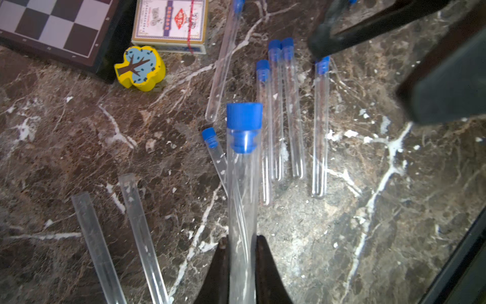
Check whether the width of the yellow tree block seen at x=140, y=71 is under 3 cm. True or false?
False.
